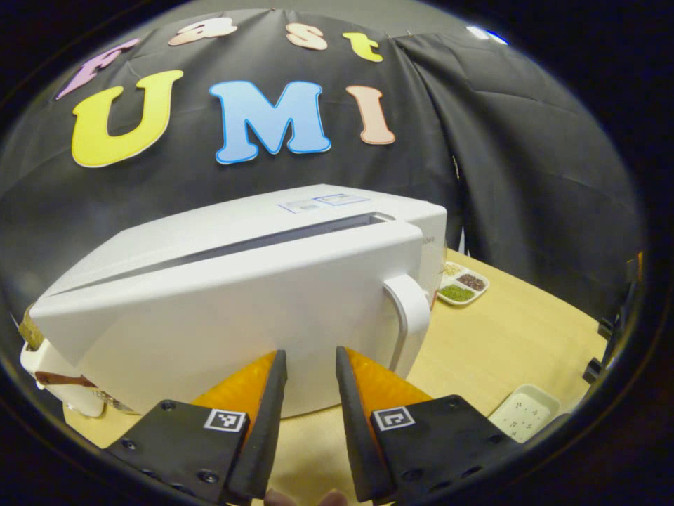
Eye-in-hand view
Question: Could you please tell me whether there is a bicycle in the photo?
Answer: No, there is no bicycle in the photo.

Question: Depth-wise, which is further back, the curved handle at 413,324 or the spot at pixel 277,412?
Answer: the curved handle at 413,324

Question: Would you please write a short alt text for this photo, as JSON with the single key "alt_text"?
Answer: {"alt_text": "Fisheye view of a gripper in front of a white appliance on a table, with colourful letters on a black curtain behind."}

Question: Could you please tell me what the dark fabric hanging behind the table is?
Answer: A black curtain

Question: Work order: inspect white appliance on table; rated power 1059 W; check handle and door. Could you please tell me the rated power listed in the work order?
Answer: The rated power listed in the work order is 1059 W.

